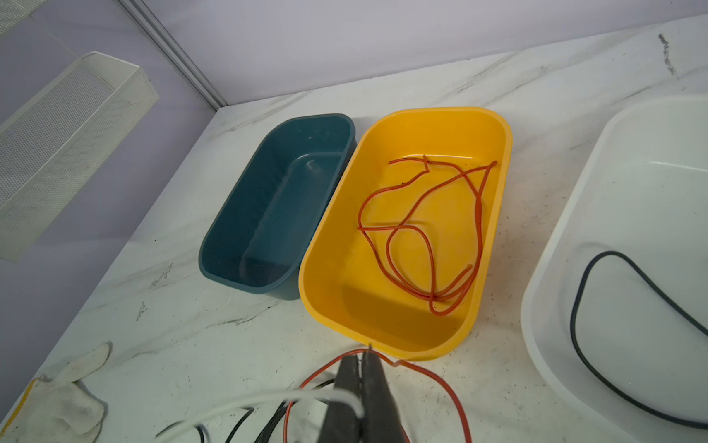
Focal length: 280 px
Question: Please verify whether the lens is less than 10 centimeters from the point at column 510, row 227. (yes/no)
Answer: no

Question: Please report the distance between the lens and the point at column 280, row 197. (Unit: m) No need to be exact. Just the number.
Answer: 0.44

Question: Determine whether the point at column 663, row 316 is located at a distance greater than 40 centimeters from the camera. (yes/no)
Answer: no

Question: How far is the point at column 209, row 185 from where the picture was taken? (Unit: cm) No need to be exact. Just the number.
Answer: 55

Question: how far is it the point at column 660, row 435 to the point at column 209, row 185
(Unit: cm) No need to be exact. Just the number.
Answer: 64

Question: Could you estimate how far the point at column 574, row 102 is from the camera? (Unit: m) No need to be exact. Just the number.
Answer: 0.32

